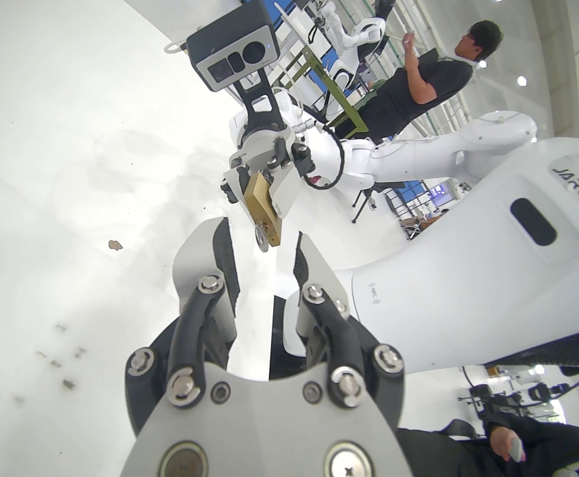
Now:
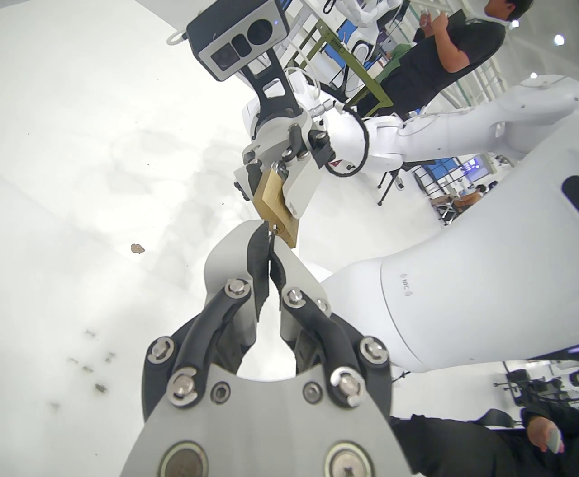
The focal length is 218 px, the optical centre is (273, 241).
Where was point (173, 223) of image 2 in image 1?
[154, 223]
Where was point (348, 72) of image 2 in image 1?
[329, 97]
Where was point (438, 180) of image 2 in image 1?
[407, 203]
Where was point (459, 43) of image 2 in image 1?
[428, 78]
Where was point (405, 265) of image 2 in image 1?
[374, 275]
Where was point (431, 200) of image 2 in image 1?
[401, 221]
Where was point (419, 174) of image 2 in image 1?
[390, 196]
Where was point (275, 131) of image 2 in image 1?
[261, 141]
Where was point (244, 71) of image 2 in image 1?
[236, 86]
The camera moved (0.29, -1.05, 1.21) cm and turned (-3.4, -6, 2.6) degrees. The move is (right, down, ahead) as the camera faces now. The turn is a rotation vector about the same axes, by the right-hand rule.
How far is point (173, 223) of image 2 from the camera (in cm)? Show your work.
Match in image 1: (154, 223)
Lens distortion: small
Corrected for the turn = (154, 223) rotated by (3.4, 6, -2.6) degrees = (181, 216)
Parallax in x = 181 - 173 = 8 px, too small to triangulate
Depth by eye ≈ 28.0 cm
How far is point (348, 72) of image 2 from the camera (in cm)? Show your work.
Match in image 1: (329, 97)
Lens distortion: too large to triangulate
Depth by eye ≈ 222.0 cm
